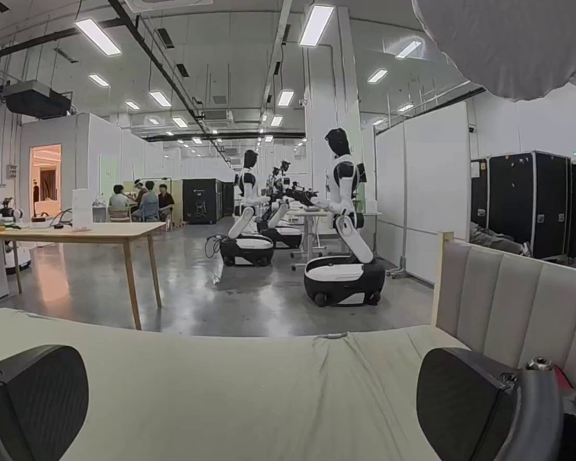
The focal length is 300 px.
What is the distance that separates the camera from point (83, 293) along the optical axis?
101.99 inches

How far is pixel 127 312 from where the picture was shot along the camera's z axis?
228.9 cm

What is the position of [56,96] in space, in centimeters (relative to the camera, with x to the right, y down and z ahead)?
(-538.5, -312.3, 498.5)

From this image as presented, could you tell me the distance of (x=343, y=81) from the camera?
18.644 feet

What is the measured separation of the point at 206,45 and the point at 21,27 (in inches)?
180.68

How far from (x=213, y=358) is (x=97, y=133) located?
24.240 feet

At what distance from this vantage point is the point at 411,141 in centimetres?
305.7

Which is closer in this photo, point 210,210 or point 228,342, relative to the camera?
point 228,342

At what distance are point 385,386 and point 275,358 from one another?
0.36 meters

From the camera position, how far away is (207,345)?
3.211 ft

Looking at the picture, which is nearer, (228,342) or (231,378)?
(231,378)

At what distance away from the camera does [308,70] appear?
567.5cm

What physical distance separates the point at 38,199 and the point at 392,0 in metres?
9.79

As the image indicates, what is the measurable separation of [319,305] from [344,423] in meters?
1.97

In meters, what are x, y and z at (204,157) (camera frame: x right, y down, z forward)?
(-2.297, -2.015, 7.771)

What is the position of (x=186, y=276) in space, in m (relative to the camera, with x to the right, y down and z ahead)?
(-1.241, 0.588, 3.485)

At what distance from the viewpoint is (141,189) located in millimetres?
6238

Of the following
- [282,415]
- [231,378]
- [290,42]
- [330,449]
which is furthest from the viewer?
[290,42]

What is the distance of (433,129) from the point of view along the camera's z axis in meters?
2.65

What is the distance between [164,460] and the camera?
44.7 centimetres

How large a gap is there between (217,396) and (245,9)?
270.61 inches

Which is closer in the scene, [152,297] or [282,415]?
[282,415]

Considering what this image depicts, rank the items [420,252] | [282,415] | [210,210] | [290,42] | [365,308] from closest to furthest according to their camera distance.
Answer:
[282,415], [365,308], [420,252], [290,42], [210,210]
